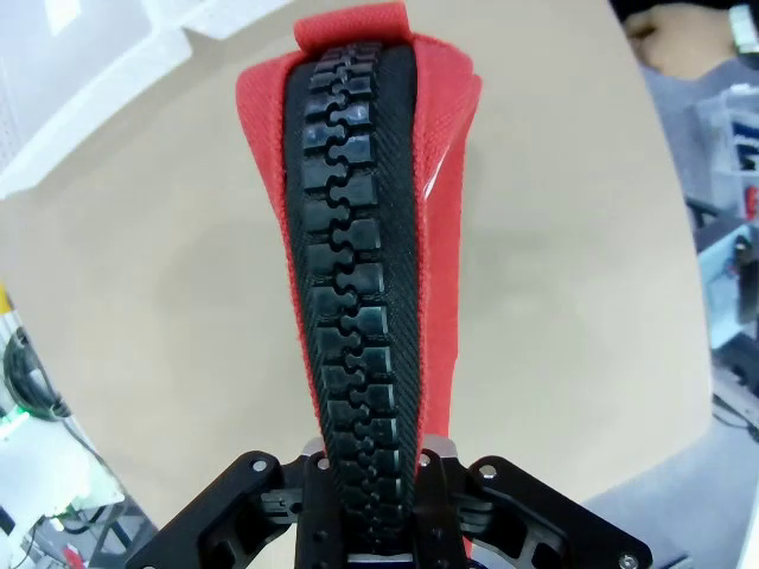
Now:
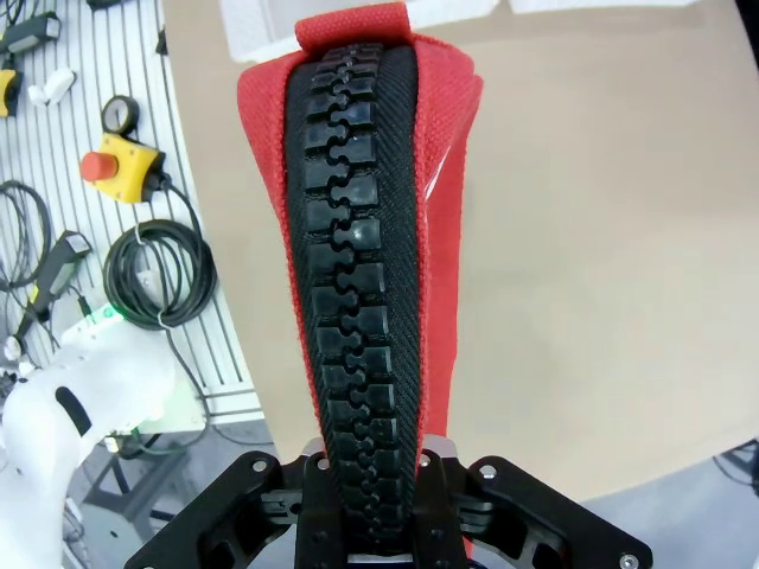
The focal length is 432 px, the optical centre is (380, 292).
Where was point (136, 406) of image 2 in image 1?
[56, 491]
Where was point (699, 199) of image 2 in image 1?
[517, 186]
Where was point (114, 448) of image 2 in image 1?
[61, 528]
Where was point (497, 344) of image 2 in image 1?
[295, 412]
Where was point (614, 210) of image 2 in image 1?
hidden
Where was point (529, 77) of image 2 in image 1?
hidden
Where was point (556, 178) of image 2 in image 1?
hidden
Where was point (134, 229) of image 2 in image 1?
[14, 335]
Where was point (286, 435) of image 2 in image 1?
[153, 512]
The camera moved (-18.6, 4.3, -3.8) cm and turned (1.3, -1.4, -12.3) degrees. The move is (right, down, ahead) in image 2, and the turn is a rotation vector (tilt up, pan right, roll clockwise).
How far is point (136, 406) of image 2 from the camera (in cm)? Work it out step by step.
In image 1: (56, 491)
Lens distortion: too large to triangulate
Depth by eye ~ 48.8 cm
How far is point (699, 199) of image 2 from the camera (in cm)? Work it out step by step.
In image 1: (517, 186)
Lens distortion: too large to triangulate
Depth by eye ~ 32.4 cm
